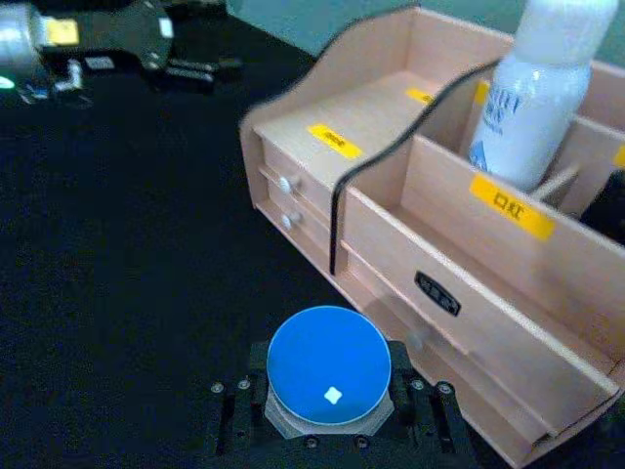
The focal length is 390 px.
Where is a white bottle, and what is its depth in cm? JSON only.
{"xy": [541, 80], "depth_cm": 18.1}
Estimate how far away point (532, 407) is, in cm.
18.6
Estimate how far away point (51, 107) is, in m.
0.494
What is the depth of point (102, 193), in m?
0.375
